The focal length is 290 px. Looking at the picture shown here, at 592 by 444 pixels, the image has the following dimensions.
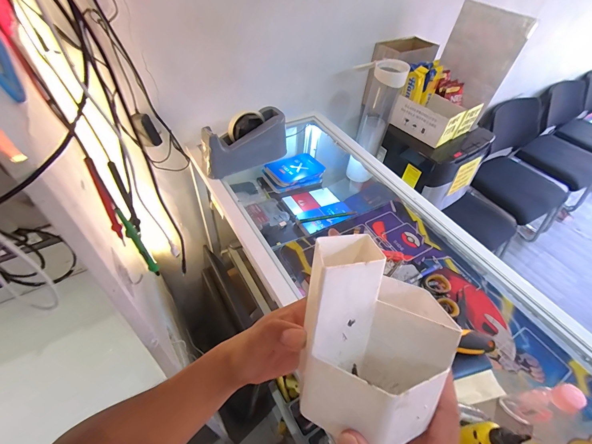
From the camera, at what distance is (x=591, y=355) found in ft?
1.466

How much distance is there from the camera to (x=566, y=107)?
1.793m

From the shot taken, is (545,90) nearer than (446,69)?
No

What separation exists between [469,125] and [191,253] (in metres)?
0.987

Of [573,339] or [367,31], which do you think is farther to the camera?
[367,31]

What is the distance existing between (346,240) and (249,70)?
62.2 centimetres

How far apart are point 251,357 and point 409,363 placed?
133mm

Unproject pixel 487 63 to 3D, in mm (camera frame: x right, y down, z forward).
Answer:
(552, -457, 828)

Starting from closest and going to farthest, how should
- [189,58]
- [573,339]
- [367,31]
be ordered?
[573,339] → [189,58] → [367,31]

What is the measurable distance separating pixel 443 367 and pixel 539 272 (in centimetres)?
213.4

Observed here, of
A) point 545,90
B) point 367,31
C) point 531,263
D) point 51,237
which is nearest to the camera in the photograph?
point 51,237

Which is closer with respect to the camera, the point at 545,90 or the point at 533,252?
the point at 545,90

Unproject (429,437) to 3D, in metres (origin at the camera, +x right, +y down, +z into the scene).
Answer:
(0.097, 0.158, 0.211)

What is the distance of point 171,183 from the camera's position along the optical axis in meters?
0.781

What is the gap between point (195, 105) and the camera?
70.3cm

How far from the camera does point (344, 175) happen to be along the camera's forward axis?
1.009m

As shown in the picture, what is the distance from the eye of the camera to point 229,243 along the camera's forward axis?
3.491 feet

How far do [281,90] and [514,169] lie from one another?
1.571 meters

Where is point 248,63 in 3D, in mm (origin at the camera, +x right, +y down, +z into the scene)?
(-114, -383, 694)

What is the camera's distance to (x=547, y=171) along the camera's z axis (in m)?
1.936

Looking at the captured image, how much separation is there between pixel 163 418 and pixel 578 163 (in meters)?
2.517

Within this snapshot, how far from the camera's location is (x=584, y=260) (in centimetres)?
185.8

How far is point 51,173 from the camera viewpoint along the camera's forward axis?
252 millimetres
